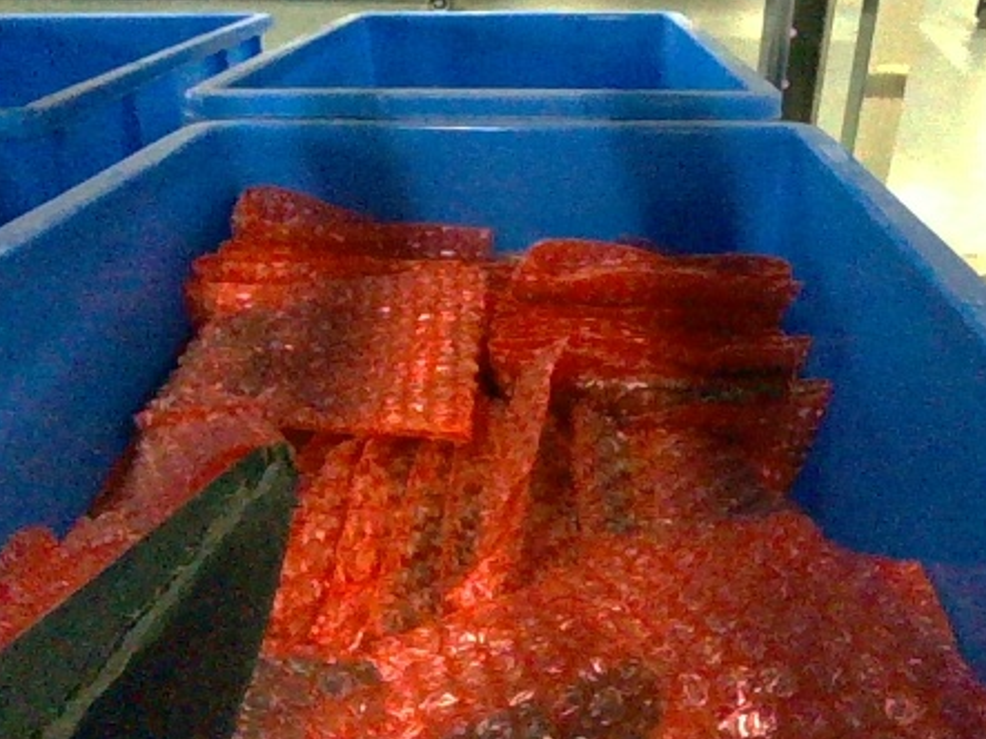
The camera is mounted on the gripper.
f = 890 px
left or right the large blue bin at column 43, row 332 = Left
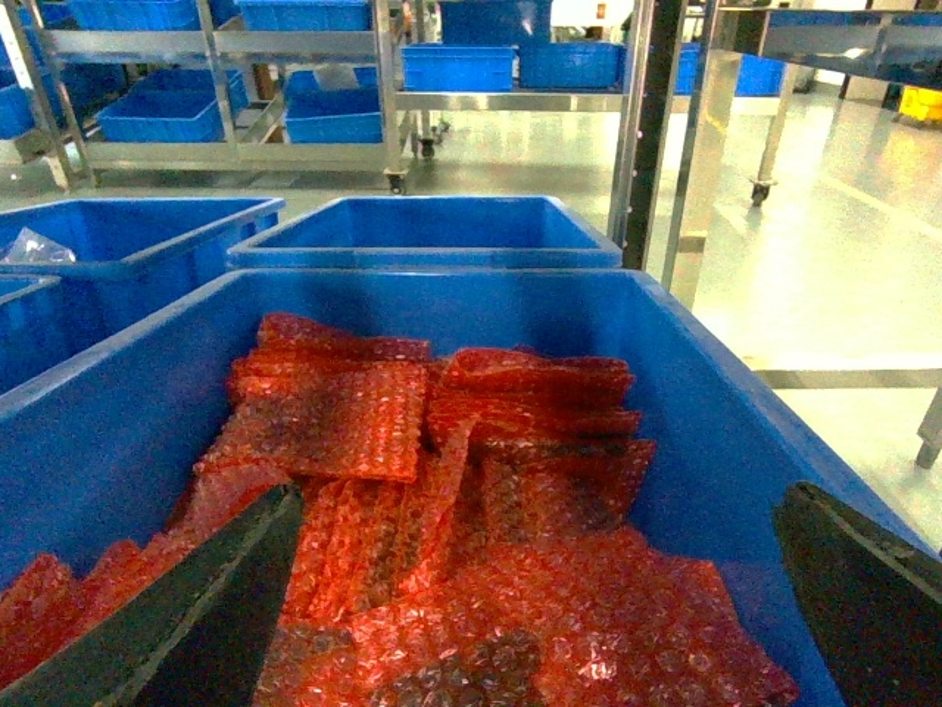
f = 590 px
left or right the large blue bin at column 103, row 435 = Left
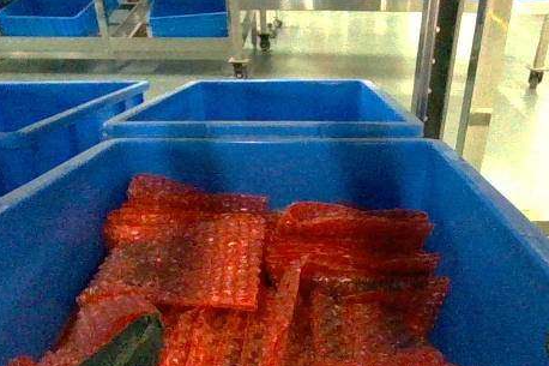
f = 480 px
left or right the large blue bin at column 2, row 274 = Left
